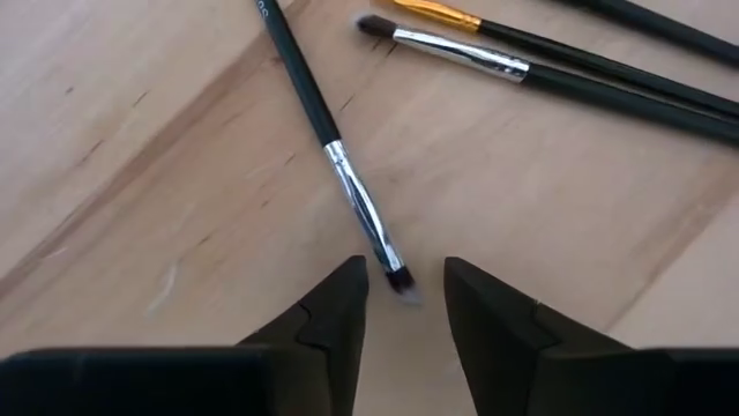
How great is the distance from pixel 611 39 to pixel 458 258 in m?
0.08

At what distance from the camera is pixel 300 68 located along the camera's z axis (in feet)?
0.34

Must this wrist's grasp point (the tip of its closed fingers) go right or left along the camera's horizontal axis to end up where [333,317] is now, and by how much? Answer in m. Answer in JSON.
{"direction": "left", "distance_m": 0.017}

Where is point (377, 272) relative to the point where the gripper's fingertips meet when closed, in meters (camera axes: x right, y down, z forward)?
(-0.009, -0.002, -0.004)

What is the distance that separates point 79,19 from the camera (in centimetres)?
10.3

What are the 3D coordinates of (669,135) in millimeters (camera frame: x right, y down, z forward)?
(86, -22, 108)

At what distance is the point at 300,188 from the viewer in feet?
0.34

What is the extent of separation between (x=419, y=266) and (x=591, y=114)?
66mm

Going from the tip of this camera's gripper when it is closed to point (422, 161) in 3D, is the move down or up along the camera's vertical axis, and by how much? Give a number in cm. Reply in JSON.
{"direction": "up", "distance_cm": 3.3}

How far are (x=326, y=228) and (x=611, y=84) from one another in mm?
93

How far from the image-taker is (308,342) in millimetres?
61

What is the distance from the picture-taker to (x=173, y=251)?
103mm

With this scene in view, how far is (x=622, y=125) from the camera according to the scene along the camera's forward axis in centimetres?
10.7

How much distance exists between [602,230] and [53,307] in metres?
0.16

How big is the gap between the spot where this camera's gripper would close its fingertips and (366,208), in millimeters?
24

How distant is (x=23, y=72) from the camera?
0.10 meters

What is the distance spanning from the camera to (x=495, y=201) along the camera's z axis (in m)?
0.11

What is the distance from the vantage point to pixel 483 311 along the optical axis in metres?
0.08

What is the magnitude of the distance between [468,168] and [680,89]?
0.213 feet

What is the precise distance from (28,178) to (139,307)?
47 millimetres

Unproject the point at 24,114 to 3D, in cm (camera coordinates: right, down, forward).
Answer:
(-9.6, -2.7, 10.3)

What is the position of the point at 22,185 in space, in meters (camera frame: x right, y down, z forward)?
(-0.097, -0.007, 0.102)
